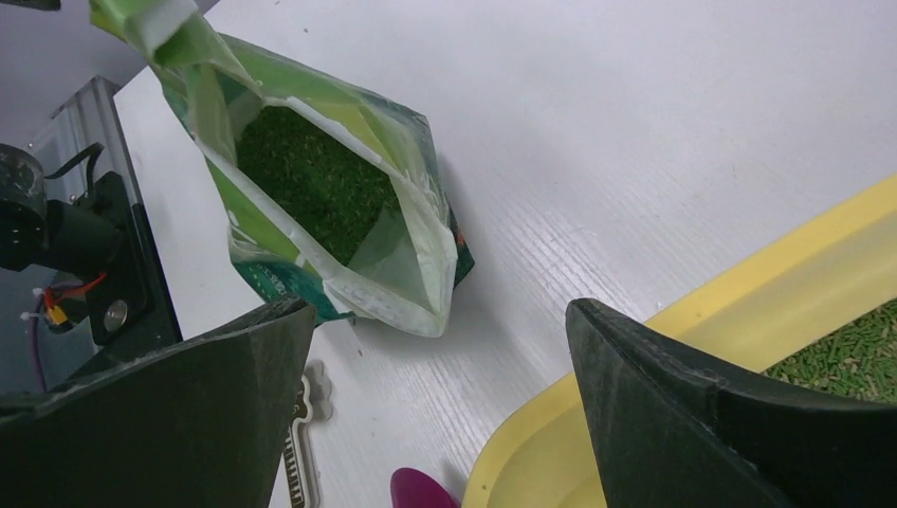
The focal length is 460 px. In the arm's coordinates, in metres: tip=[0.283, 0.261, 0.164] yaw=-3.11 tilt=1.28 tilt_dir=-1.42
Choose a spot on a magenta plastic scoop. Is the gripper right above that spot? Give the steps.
Magenta plastic scoop: pixel (416, 489)
Spot straight below the gripper: (529, 370)
Error right in the picture ≈ -0.060 m
Error up in the picture ≈ -0.067 m
Picture right, in the arm's axes = (cos(yaw), sin(yaw)) = (cos(-3.11), sin(-3.11)) = (-1.000, -0.032)
Picture up, in the arm's axes = (-sin(yaw), cos(yaw)) = (0.032, -1.000)
Move = error right × picture right + error up × picture up = -0.060 × (-1.000, -0.032) + (-0.067) × (0.032, -1.000) = (0.058, 0.069) m
Target = tip + move = (0.283, 0.261) + (0.058, 0.069) = (0.341, 0.330) m
Distance to move = √(0.058² + 0.069²) = 0.090 m
Lined up (within 0.02 m)? 0.090 ≥ 0.02, so no
